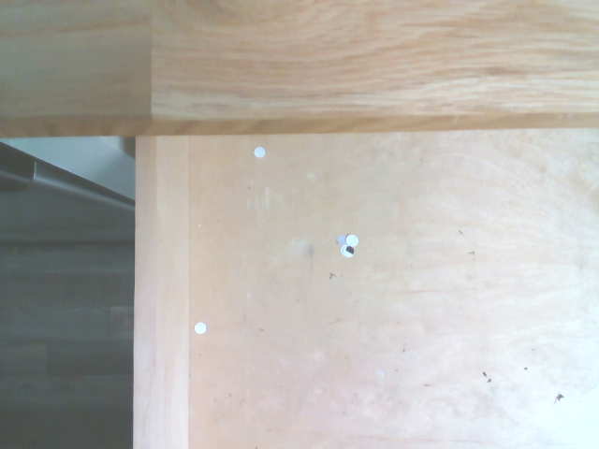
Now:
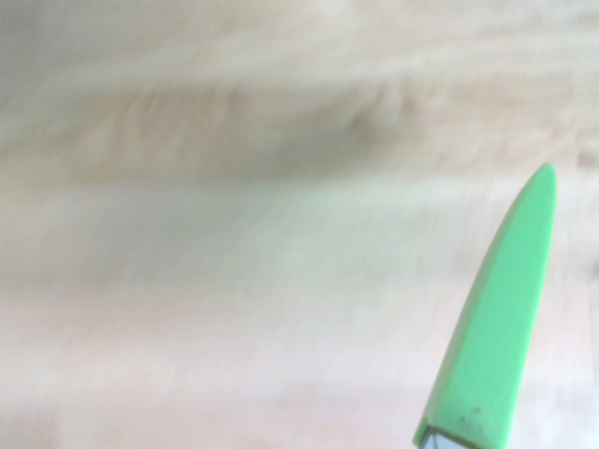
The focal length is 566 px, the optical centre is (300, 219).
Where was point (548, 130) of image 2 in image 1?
out of view
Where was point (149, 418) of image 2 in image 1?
out of view
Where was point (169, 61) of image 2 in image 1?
out of view
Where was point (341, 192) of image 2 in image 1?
out of view
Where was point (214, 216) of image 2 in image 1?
out of view
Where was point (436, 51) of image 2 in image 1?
out of view
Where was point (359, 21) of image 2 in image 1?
out of view
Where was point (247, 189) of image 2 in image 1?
out of view
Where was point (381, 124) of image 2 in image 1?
out of view
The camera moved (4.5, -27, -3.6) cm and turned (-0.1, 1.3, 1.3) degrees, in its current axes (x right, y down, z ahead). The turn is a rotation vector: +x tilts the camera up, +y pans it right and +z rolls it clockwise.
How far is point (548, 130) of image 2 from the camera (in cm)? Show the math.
Same point in image 1: out of view, so can't triangulate
Depth ≈ 27.5 cm
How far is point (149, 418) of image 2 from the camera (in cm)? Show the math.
Same point in image 1: out of view, so can't triangulate
Depth ≈ 26.7 cm
